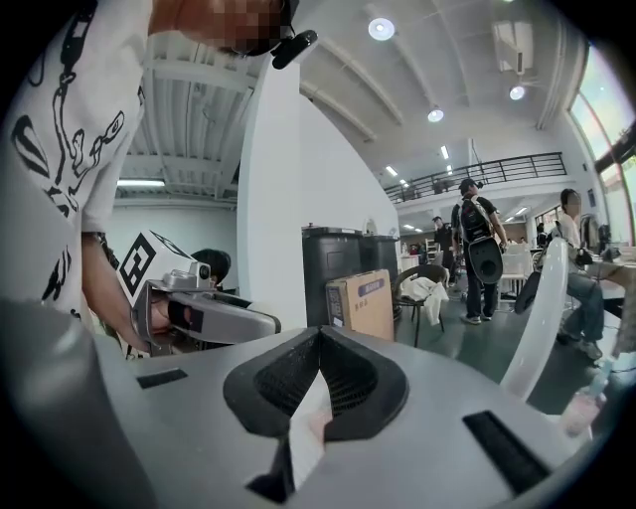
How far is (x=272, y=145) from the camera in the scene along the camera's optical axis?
22.44 inches

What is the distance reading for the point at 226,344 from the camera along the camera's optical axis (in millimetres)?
103

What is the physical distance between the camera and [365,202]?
252.5 centimetres

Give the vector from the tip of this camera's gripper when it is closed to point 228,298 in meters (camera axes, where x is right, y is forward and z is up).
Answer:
(-0.108, 0.064, -0.005)

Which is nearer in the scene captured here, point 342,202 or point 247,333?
point 247,333

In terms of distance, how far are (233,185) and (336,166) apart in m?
1.965

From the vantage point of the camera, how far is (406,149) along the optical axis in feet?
14.378

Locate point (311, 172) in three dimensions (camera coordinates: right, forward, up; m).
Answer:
(-0.082, 1.718, 0.997)

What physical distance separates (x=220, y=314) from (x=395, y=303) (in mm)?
1516

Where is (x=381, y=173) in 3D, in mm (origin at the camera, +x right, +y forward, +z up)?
(2476, 5266, 3152)

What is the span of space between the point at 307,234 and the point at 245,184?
529mm

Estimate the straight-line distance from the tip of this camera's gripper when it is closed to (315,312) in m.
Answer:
0.905

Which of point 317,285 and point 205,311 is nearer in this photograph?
point 205,311

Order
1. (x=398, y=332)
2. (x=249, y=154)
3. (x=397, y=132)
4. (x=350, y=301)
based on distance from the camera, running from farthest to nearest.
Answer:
(x=397, y=132), (x=398, y=332), (x=350, y=301), (x=249, y=154)

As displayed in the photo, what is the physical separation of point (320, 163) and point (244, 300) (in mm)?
2099

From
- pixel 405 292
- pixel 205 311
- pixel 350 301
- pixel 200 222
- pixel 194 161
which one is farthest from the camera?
pixel 200 222

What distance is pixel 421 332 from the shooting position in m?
1.251

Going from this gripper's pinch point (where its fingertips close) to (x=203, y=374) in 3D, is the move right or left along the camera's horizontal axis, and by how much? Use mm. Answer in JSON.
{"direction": "left", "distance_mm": 38}

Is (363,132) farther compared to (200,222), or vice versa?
(363,132)

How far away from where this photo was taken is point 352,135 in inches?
178.31

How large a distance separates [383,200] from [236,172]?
3.034 metres

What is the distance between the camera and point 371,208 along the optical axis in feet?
8.718

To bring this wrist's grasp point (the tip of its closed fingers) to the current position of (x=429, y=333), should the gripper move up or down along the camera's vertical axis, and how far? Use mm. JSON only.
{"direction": "down", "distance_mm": 751}

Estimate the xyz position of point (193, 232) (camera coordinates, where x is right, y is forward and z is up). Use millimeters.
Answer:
(-2883, 2871, 492)

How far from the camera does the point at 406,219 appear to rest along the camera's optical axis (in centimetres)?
531.7

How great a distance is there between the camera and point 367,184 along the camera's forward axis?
2659 mm

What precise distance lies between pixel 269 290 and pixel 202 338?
1.530 feet
